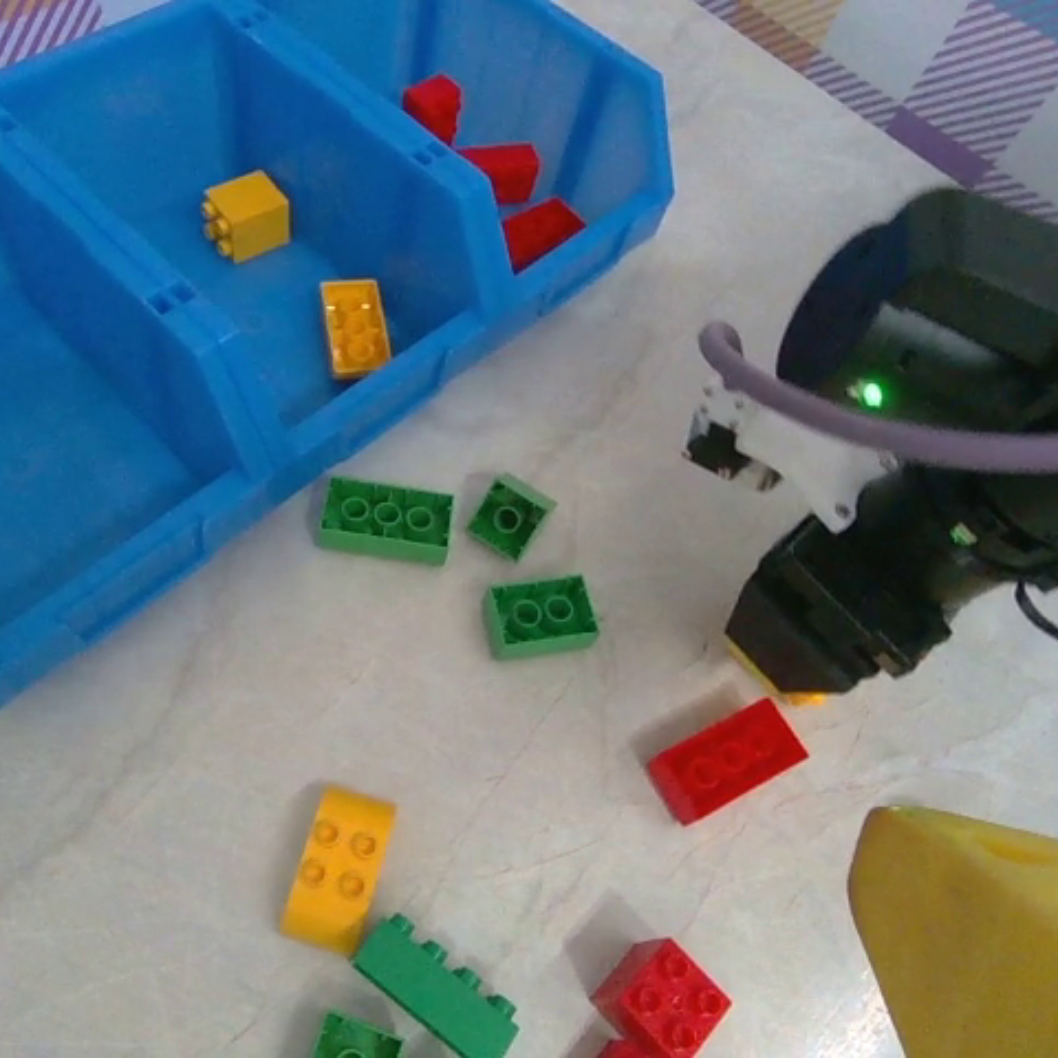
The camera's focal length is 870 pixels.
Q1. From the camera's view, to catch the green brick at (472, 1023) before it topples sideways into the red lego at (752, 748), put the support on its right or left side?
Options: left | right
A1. right

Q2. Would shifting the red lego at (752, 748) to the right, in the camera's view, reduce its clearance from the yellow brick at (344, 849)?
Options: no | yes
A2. no

